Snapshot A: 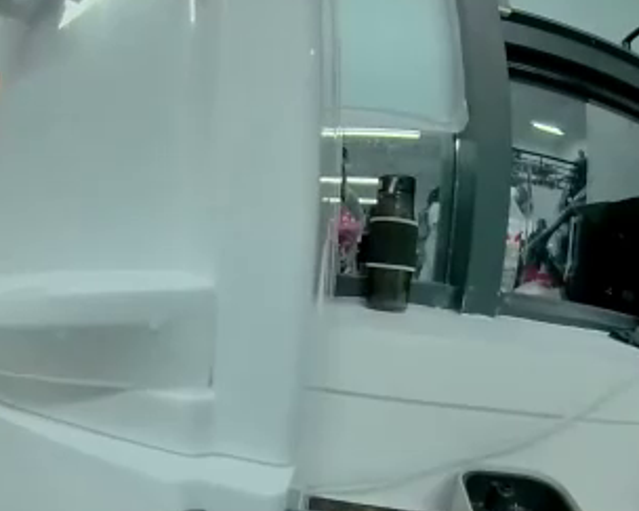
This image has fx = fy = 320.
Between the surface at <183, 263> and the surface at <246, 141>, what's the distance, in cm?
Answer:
4.8
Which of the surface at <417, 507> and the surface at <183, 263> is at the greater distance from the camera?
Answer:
surface at <417, 507>
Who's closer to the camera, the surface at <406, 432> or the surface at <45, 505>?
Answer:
surface at <45, 505>
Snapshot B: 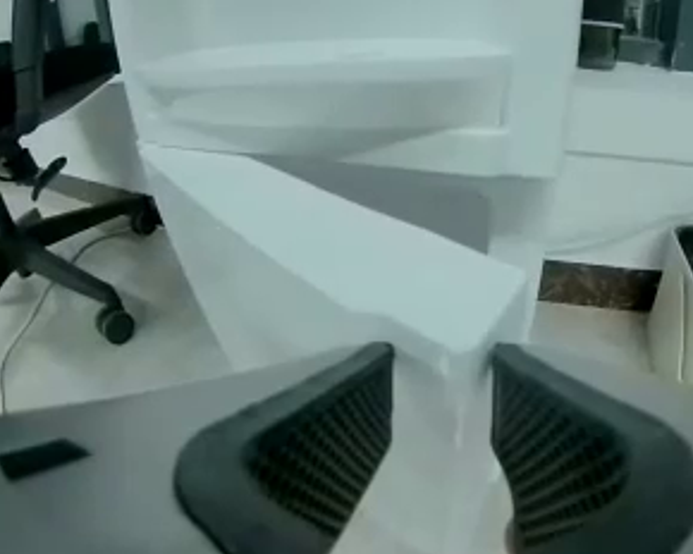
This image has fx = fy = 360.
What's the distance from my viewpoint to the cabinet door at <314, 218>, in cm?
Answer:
14.7
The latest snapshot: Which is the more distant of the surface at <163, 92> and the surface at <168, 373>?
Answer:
surface at <168, 373>
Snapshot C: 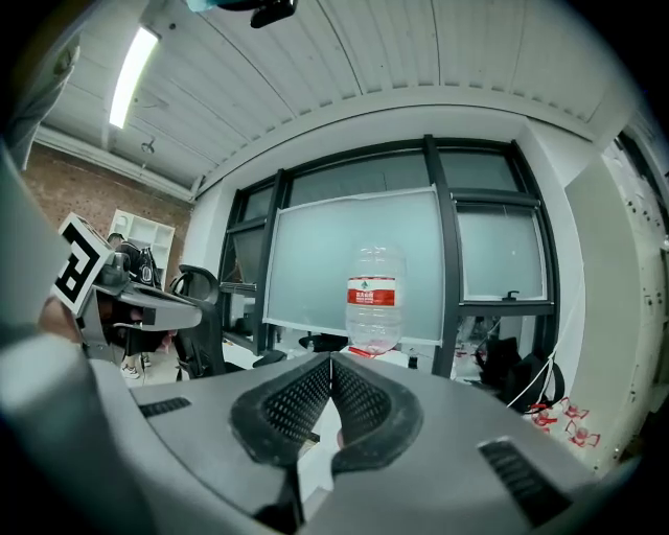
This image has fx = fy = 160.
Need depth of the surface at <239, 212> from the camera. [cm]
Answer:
203.9
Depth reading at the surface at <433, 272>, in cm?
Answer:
101.0
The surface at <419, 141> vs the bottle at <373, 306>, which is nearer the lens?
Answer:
bottle at <373, 306>
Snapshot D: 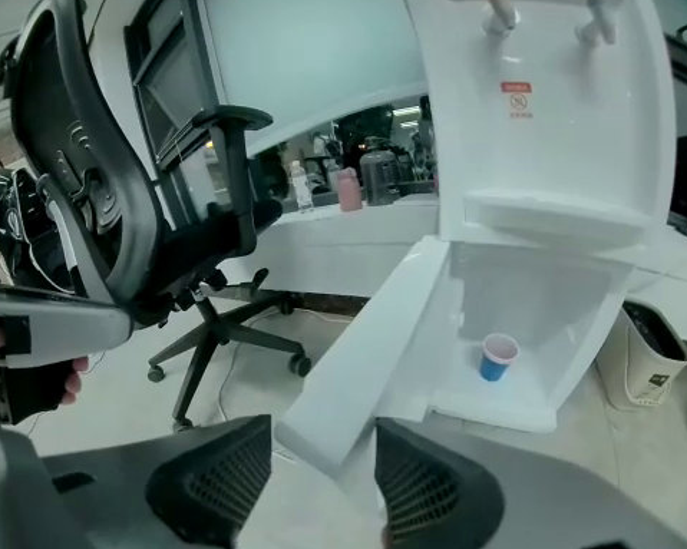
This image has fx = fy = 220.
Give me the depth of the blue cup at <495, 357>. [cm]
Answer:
34.2
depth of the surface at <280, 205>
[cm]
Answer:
68.4
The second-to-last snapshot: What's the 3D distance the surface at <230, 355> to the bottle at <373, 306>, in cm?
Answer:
155.8
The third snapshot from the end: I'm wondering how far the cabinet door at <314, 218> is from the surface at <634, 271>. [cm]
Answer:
55.3
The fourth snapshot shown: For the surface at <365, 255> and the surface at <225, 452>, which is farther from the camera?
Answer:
surface at <365, 255>
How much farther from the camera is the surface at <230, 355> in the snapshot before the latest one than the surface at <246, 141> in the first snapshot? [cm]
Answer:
118.9
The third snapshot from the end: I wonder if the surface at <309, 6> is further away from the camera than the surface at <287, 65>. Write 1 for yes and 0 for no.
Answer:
1
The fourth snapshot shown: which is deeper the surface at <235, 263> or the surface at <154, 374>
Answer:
surface at <235, 263>
